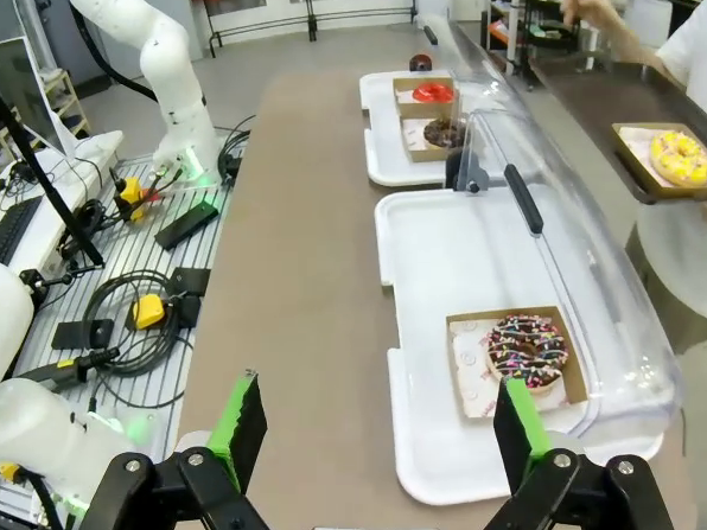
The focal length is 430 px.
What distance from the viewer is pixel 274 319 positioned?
0.562 metres

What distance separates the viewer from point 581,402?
41.8 centimetres

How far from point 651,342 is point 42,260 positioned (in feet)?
3.765

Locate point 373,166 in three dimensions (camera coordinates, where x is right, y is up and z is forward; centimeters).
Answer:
(3.3, 16.9, 72.5)

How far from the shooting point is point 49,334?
755 mm

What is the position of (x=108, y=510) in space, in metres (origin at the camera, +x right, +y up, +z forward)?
(-0.053, -0.053, 0.072)

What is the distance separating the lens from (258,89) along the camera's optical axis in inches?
122.12

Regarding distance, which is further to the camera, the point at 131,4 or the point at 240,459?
the point at 131,4

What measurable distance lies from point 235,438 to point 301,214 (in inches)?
23.95

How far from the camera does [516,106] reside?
56.3cm

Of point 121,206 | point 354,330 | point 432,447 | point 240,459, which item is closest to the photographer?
point 240,459

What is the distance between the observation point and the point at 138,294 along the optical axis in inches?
31.59

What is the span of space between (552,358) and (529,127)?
0.278 meters

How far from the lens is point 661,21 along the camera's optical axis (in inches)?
89.02

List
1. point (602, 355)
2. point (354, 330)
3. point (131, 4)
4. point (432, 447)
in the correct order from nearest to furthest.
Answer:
point (602, 355) < point (432, 447) < point (354, 330) < point (131, 4)

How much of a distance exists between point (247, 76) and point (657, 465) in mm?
3691

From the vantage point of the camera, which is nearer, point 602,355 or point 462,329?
point 602,355

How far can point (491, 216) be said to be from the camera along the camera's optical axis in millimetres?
647

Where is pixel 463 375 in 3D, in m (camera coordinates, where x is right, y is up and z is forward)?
(0.127, -0.128, 0.477)

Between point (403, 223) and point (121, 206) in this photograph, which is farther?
point (121, 206)

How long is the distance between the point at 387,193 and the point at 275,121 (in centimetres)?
37.7

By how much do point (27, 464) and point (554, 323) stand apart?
0.667 m

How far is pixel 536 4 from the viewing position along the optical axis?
2580 millimetres
